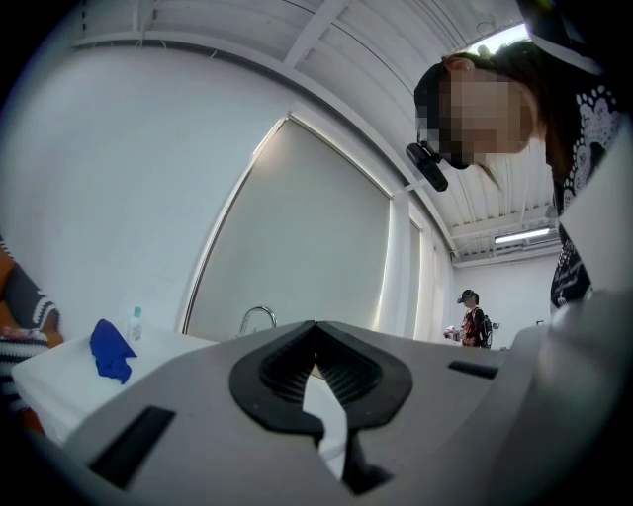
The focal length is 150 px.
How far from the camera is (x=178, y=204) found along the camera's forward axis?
49.8 centimetres

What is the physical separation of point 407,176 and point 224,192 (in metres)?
1.973

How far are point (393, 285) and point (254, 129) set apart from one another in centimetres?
177.5

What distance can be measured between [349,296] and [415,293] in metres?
1.435

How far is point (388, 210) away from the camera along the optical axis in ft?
5.726

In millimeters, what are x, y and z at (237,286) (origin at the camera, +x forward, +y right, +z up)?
(741, -404, -187)

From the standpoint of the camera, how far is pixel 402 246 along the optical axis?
60.08 inches

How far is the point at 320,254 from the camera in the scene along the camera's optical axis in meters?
1.070

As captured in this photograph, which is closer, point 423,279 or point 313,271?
point 313,271

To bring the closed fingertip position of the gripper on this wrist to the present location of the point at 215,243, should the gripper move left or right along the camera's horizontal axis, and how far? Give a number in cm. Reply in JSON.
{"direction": "left", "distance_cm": 52.8}

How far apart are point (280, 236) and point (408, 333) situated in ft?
6.901

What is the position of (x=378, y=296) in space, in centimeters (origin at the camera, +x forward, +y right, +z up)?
(140.2, 65.2, -46.3)

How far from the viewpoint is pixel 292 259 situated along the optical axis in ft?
3.090

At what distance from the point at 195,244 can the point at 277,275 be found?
0.475 metres

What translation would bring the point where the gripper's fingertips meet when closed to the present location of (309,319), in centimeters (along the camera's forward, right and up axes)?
(83.6, -3.7, -40.5)

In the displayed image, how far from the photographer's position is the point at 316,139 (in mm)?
1241

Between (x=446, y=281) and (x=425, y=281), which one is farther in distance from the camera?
(x=446, y=281)

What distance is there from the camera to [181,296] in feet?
1.528

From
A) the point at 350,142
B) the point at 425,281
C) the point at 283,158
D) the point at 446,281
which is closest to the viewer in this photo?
the point at 283,158

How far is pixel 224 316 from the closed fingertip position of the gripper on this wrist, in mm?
790

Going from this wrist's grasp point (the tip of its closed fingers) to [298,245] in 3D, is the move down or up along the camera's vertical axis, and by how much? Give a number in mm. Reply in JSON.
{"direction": "up", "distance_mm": 91}

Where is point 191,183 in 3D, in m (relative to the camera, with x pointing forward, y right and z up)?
(0.534, -0.555, 0.310)

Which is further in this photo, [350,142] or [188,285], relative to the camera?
[350,142]

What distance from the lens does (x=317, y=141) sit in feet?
4.084

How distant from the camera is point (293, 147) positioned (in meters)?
1.076

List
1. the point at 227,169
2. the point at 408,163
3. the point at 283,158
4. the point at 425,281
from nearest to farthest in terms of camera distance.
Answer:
the point at 227,169, the point at 283,158, the point at 408,163, the point at 425,281

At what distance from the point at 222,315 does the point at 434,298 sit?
333.6 centimetres
